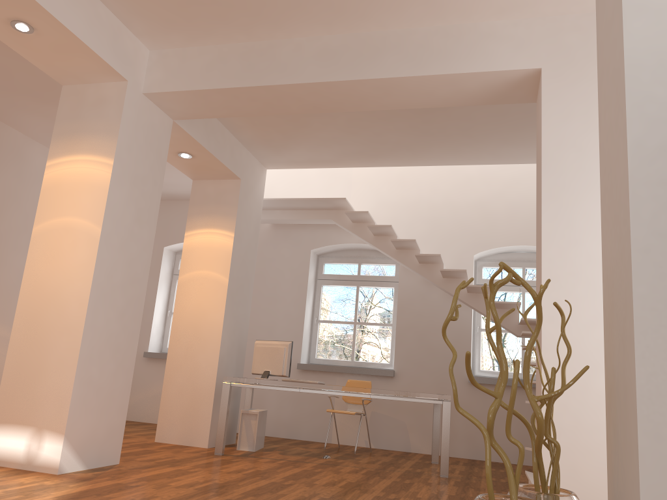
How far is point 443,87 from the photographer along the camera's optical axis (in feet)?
14.2

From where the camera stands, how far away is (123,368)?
15.3 feet

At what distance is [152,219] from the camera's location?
16.4ft

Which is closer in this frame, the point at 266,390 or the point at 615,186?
the point at 615,186

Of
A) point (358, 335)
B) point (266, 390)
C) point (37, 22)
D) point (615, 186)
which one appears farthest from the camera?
point (358, 335)

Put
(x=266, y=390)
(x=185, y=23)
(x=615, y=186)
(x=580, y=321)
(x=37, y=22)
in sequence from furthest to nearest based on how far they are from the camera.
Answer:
(x=266, y=390)
(x=185, y=23)
(x=37, y=22)
(x=580, y=321)
(x=615, y=186)

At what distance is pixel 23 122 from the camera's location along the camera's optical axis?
6.64 meters

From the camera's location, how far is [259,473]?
15.5 feet

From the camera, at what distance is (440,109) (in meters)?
5.51

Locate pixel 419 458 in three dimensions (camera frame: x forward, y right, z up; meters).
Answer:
(6.74, 1.01, -2.44)

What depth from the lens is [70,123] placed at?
15.4 ft

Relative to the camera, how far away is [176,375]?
634cm

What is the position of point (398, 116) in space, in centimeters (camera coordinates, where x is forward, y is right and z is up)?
(573, 65, 132)

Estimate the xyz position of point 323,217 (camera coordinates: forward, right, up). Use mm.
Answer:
(7705, -135, 439)

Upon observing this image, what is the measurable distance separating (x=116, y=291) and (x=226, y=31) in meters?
2.22

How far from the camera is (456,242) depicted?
7.84 m

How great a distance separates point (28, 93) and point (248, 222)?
105 inches

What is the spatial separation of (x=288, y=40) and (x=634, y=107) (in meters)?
3.67

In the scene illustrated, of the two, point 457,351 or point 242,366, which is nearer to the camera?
point 242,366

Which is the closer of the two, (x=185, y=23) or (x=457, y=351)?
(x=185, y=23)

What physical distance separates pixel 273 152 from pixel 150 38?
236cm

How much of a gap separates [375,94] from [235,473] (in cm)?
321

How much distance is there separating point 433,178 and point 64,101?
4963 mm
